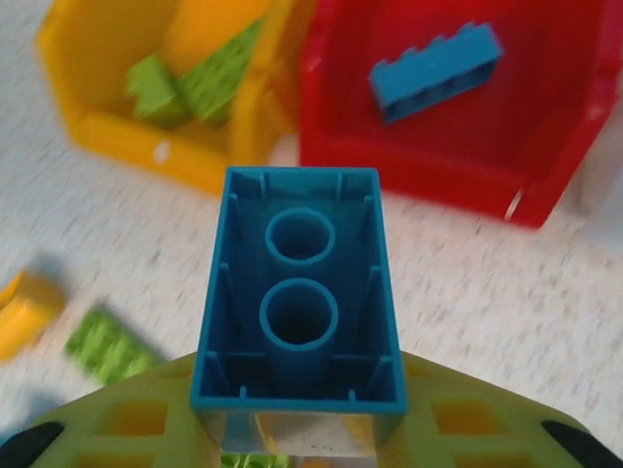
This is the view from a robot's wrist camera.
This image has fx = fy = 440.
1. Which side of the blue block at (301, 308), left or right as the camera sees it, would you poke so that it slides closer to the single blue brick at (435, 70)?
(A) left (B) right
(A)
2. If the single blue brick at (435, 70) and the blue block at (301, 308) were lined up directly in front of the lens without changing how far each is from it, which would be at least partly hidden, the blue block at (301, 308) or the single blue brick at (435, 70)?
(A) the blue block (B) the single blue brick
(B)
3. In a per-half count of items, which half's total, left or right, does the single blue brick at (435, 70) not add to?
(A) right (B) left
(B)
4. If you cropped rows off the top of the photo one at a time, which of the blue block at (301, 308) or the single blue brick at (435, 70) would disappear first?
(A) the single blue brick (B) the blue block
(A)
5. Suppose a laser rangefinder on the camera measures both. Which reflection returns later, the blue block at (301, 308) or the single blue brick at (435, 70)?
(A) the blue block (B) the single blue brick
(B)
